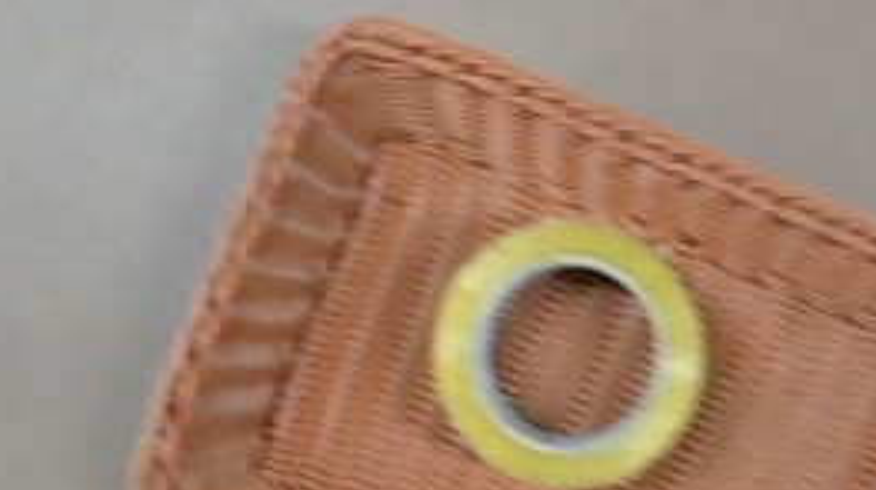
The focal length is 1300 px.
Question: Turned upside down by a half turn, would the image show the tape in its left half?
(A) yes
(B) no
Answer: (A)

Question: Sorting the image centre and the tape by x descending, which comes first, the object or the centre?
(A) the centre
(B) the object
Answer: (B)

